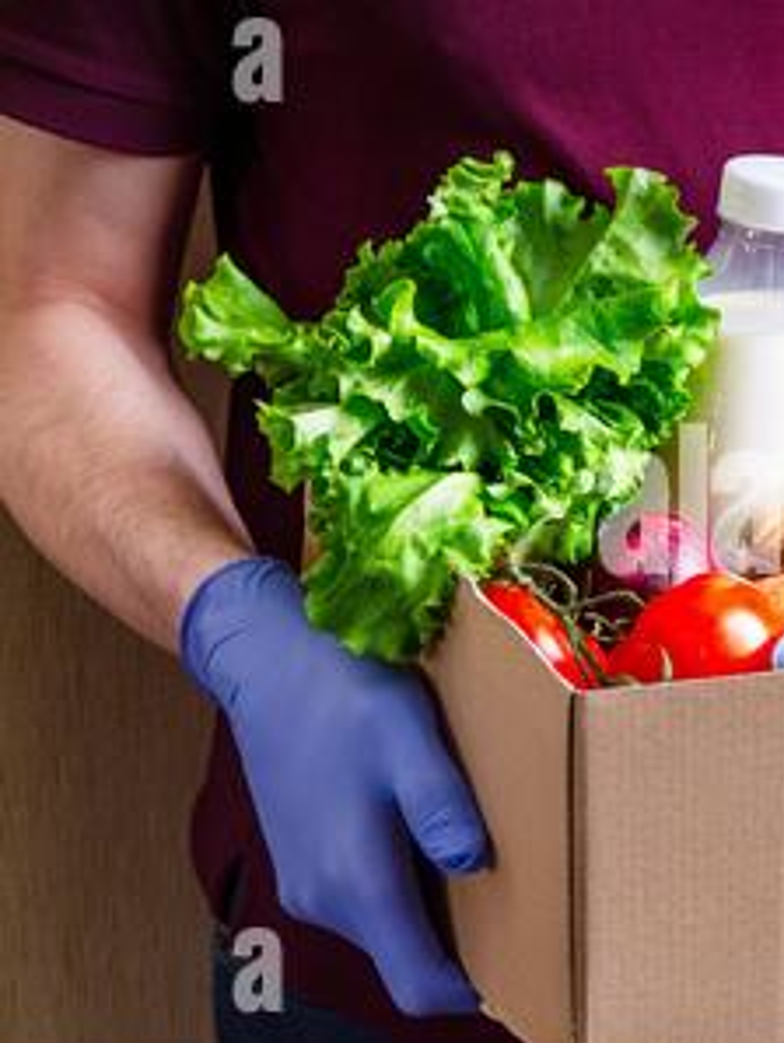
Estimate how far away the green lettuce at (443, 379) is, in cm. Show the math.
Edge pixels: (268, 470), (706, 268)
Physical size ≈ 17.2 cm
Size in the image = √((706 − 268)² + (470 − 268)²) = 482 px
Focal length ≈ 4470 px
Distance = focal length × physical size ÷ size in the image = 4470 × 17.2 ÷ 482 = 159.5 cm
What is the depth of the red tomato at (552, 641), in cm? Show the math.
Edge pixels: (501, 579), (601, 683)
Physical size ≈ 5.1 cm
Size in the image = √((601 − 501)² + (683 − 579)²) = 144 px
Distance = focal length × physical size ÷ size in the image = 4470 × 5.1 ÷ 144 = 158.3 cm
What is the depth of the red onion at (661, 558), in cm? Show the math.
Edge pixels: (598, 554), (709, 554)
Physical size ≈ 4.1 cm
Size in the image = 709 − 598 = 111 px
Distance = focal length × physical size ÷ size in the image = 4470 × 4.1 ÷ 111 = 165.1 cm
